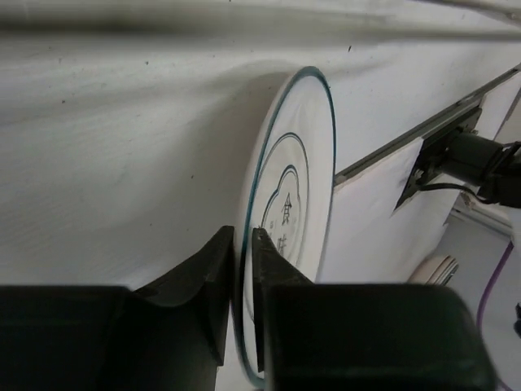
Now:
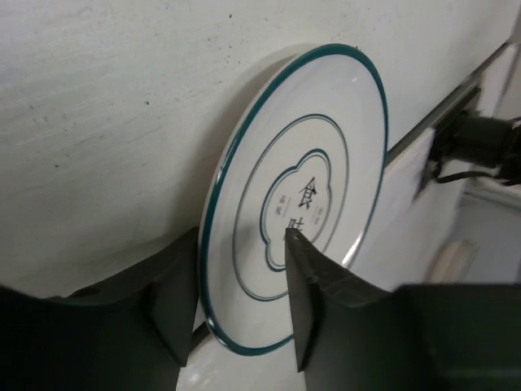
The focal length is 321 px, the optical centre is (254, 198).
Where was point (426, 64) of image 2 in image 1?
[424, 76]
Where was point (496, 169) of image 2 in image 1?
[479, 187]
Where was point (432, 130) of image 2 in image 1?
[422, 139]
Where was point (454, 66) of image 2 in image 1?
[454, 82]
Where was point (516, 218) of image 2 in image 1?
[499, 242]
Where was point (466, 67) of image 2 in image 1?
[468, 85]
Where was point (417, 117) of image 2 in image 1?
[409, 125]
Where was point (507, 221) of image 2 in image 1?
[490, 244]
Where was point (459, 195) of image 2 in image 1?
[447, 210]
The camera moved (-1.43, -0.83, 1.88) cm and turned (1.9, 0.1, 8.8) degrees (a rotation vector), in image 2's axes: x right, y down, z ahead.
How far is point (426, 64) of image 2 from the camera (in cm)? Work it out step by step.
Match in image 1: (424, 76)
Lens distortion: small
With the camera's turn undone = (424, 76) rotated by (-1.9, -0.1, -8.8) degrees = (401, 64)
Disparity in x = 401 - 426 = -25 px
Pixels from centre = 401 - 254 = 147 px
Depth = (focal length * move right - pixels from centre * move ahead) / disparity = (321 * (-1.43) - 147 * 1.88) / (-25) = (-459.03 - 276.36) / (-25) = -735.39 / (-25) = 29.4 cm
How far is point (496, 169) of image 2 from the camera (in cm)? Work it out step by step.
Match in image 1: (479, 187)
Lens distortion: small
With the camera's turn undone = (479, 187) rotated by (-1.9, -0.1, -8.8) degrees = (474, 163)
Disparity in x = 474 - 496 = -22 px
Pixels from centre = 474 - 254 = 220 px
Depth = (focal length * move right - pixels from centre * move ahead) / disparity = (321 * (-1.43) - 220 * 1.88) / (-22) = (-459.03 - 413.6) / (-22) = -872.63 / (-22) = 39.7 cm
